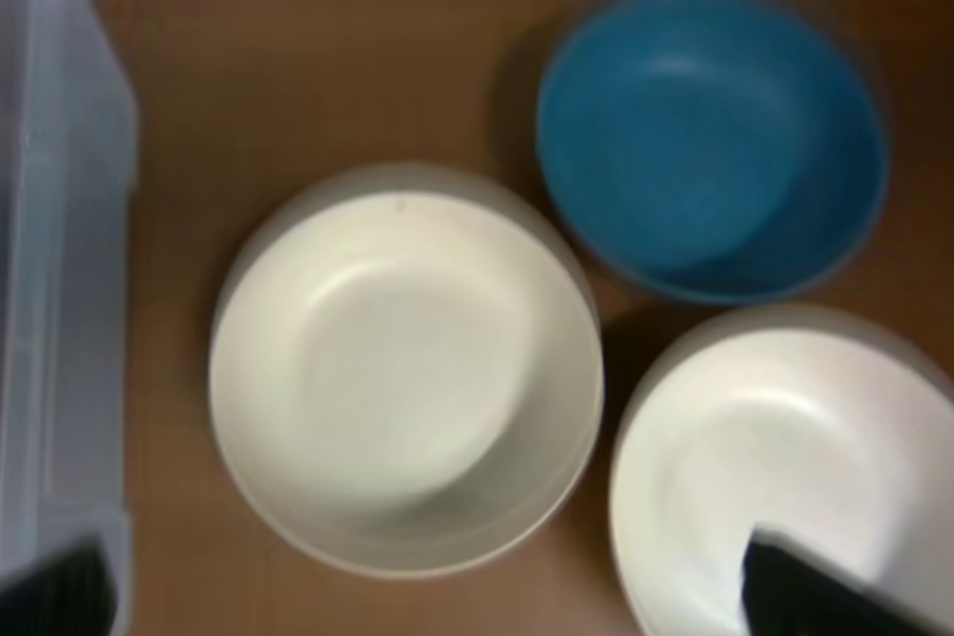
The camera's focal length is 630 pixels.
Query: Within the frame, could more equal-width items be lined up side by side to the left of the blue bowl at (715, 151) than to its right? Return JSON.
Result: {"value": "yes"}
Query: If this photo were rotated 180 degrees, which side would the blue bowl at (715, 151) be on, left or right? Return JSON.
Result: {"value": "left"}
